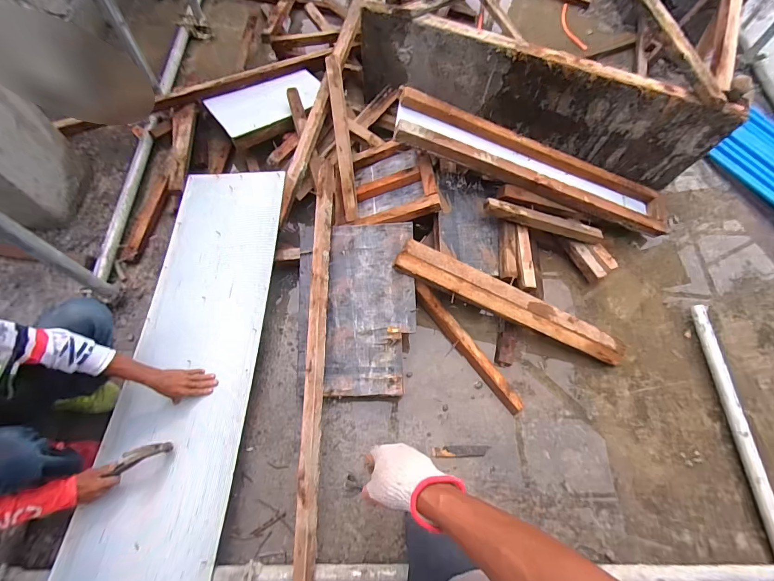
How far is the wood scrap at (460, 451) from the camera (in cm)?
123.8
